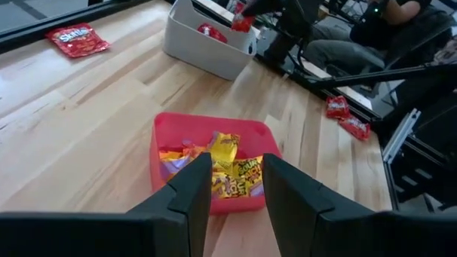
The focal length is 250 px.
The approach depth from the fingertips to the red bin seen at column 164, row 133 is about 22.2 centimeters.
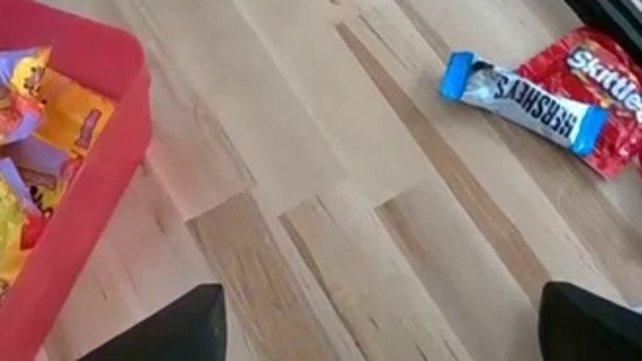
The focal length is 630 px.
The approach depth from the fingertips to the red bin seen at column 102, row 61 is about 22.8 centimeters.
